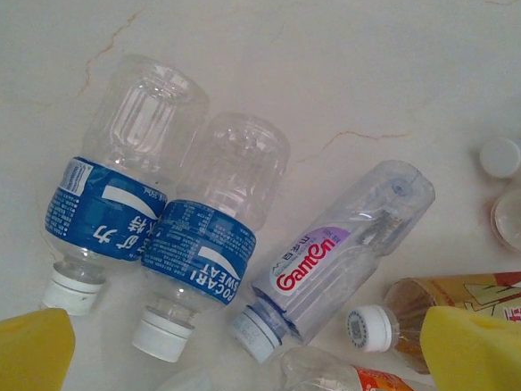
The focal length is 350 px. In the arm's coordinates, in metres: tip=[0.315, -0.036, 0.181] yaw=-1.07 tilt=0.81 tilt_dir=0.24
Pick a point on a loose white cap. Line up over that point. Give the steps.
Loose white cap: pixel (500, 157)
Where the gripper would land: (193, 319)
Gap right in the image ~ 0.276 m
Gap up in the image ~ 0.135 m
Image right, in the arm's axes = (cos(yaw), sin(yaw)) = (cos(-1.07), sin(-1.07)) = (0.480, -0.877)
Image up, in the arm's axes = (-sin(yaw), cos(yaw)) = (0.877, 0.480)
Move = gap right * image right + gap up * image up = 0.276 * (0.480, -0.877) + 0.135 * (0.877, 0.480) = (0.251, -0.177) m
Target = tip + move = (0.315, -0.036) + (0.251, -0.177) = (0.566, -0.213) m
Distance to move = sqrt(0.251**2 + (-0.177)**2) = 0.307 m
Already lined up (within 0.02 m)? 0.307 >= 0.02, so no
